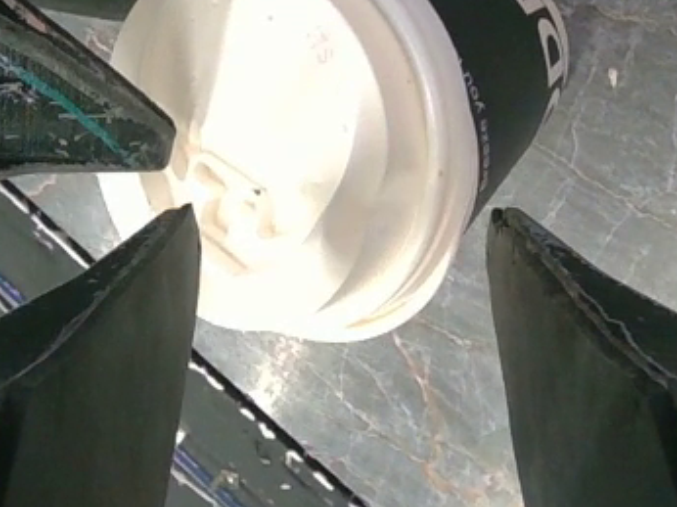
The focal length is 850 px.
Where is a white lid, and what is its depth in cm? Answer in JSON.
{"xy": [288, 53], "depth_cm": 16.2}
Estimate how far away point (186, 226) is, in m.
0.14
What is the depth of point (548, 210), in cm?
27.8
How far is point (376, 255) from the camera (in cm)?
16.5
